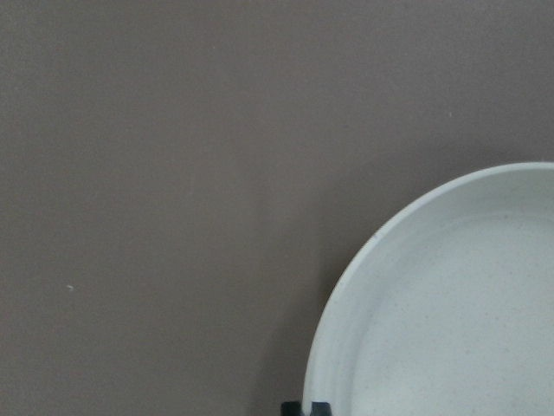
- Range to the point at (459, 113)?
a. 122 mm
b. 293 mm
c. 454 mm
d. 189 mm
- d
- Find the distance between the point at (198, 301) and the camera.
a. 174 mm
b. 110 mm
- a
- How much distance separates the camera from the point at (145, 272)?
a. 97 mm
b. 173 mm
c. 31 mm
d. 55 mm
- b
